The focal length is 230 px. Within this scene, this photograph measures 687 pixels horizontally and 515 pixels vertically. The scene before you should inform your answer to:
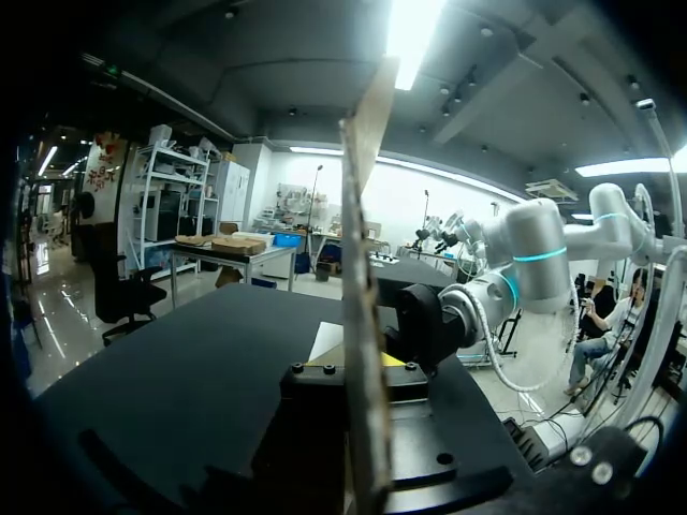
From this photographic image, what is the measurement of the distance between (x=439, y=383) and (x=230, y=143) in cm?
509.1

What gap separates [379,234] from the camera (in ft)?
15.603

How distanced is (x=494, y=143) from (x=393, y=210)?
2.742 metres

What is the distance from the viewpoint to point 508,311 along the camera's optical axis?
0.324 metres

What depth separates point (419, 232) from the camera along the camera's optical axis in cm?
210.6

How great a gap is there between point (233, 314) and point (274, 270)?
3170mm

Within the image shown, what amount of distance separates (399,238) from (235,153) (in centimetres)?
393.6

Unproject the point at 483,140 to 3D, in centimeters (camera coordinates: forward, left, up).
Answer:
(353.9, -265.3, 256.9)

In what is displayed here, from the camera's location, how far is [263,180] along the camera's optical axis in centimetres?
427.0

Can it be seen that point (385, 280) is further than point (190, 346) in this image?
Yes

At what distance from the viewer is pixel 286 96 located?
3.115 metres

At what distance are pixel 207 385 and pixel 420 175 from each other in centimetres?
522.8

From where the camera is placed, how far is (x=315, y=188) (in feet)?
14.578

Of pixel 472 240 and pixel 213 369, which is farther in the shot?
pixel 472 240

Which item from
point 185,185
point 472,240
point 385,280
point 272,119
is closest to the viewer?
point 385,280

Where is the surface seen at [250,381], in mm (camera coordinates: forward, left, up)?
(296, 162, -183)

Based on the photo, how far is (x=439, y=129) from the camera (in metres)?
3.280

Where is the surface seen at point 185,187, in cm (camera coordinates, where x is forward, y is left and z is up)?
(249.9, 247.8, 115.4)

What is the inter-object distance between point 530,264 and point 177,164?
3521 mm

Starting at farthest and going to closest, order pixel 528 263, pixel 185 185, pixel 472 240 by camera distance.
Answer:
pixel 185 185 → pixel 472 240 → pixel 528 263

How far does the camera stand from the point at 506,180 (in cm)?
406.5

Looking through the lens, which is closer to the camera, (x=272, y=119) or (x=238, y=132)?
(x=238, y=132)

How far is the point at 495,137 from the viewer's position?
3.267 meters
